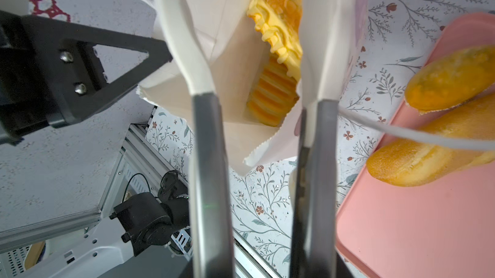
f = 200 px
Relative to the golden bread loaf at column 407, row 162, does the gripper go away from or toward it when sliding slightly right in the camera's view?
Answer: toward
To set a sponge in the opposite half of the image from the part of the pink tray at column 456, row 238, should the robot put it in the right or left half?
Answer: left
